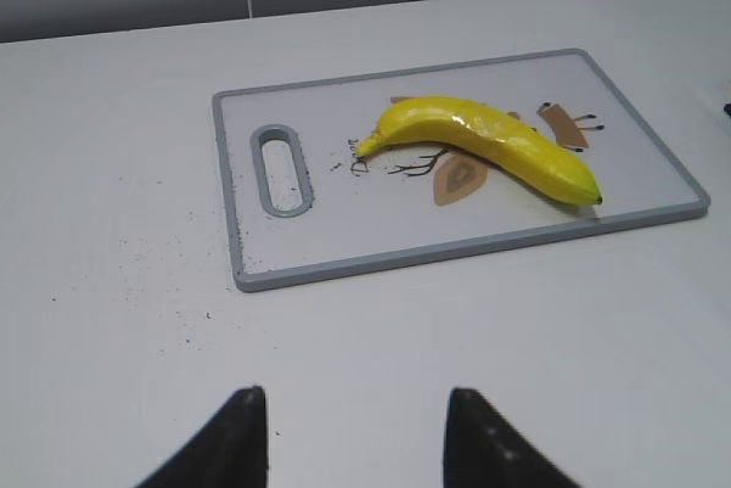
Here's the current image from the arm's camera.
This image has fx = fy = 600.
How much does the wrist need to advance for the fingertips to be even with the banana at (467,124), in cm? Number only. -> 37.4
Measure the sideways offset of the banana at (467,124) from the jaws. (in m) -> right by 0.091
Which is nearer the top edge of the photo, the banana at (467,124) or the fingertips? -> the banana at (467,124)
